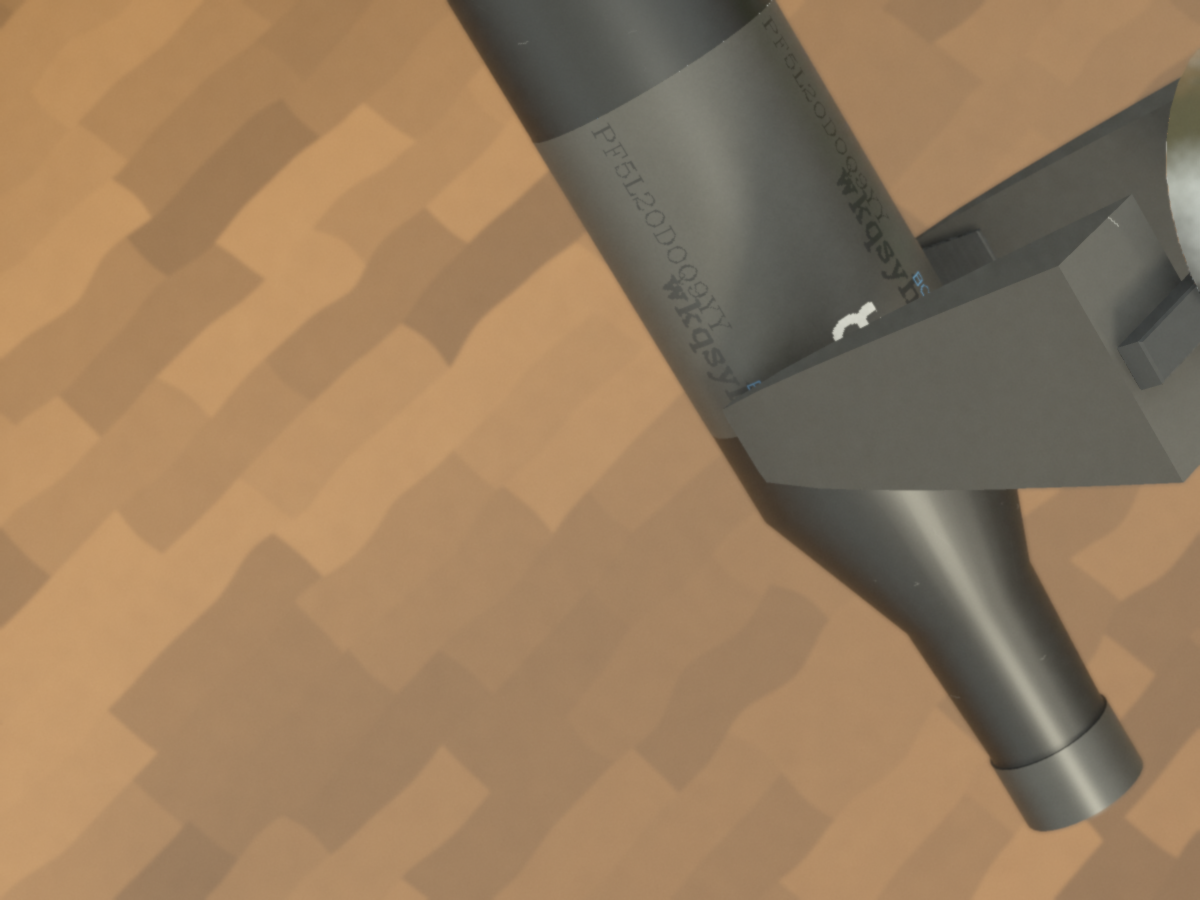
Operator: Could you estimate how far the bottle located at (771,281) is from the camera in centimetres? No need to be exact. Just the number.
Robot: 66
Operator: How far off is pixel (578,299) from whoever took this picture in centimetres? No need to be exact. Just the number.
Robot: 192
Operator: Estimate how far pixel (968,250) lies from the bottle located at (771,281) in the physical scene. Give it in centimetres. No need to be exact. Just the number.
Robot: 6
